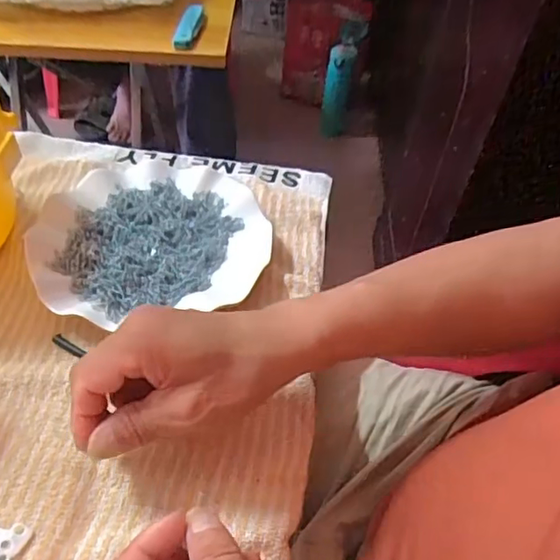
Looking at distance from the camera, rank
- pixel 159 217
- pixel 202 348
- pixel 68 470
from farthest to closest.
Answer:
1. pixel 159 217
2. pixel 68 470
3. pixel 202 348

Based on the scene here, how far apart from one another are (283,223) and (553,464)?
297 millimetres

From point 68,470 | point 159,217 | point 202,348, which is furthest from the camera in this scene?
point 159,217

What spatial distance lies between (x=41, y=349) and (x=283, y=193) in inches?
10.14

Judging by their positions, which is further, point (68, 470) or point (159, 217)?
point (159, 217)

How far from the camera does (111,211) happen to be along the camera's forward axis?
456 millimetres

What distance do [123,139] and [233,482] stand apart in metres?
1.359

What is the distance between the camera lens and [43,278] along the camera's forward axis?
392mm

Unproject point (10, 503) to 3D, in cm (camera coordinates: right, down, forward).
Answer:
(-15.9, 13.1, 29.1)

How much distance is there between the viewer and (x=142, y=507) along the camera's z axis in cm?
29.8

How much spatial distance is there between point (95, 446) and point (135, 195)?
0.255 m

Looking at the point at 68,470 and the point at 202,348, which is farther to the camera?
the point at 68,470

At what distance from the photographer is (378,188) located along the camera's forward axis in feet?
4.574

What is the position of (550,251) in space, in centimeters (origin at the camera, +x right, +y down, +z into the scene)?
(16.3, -1.3, 36.7)

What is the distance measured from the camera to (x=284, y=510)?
30.6 centimetres

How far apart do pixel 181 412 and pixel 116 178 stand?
0.893 ft

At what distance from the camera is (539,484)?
0.824ft

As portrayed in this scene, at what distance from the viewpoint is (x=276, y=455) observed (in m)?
0.329

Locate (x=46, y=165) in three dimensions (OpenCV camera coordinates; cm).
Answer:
(-21.6, -10.1, 50.9)

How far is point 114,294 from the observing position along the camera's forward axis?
0.389 meters

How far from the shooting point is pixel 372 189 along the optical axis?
4.587 feet

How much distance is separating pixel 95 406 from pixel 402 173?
803 mm
